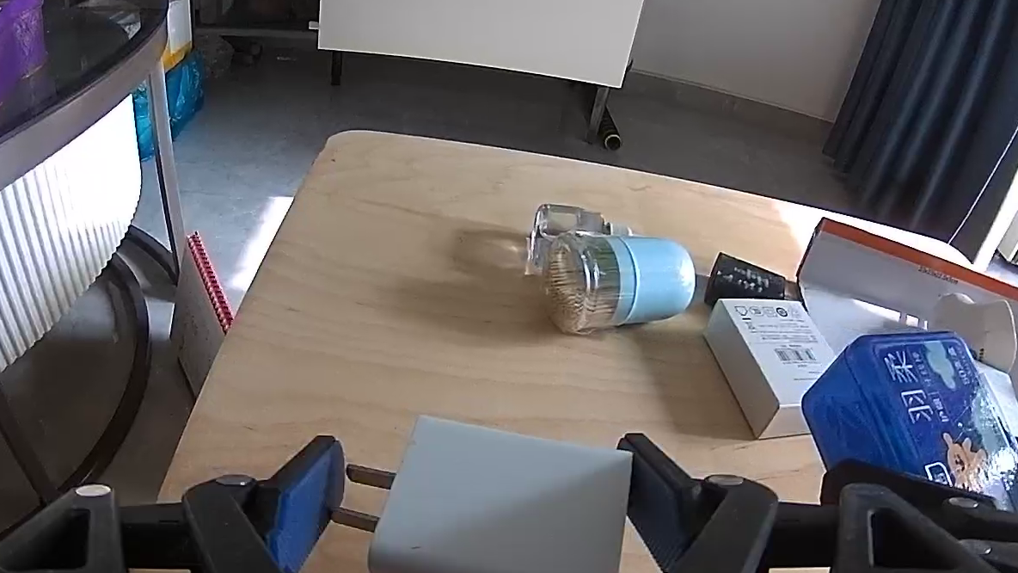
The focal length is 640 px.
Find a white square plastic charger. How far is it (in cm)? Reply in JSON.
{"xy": [495, 527], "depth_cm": 12.2}
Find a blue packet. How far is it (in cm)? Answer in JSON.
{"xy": [906, 403], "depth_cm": 14.3}
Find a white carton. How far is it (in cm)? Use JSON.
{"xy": [773, 353], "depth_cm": 29.7}
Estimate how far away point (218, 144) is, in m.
1.184
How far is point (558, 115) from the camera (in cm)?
148.0
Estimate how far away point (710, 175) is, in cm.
137.8
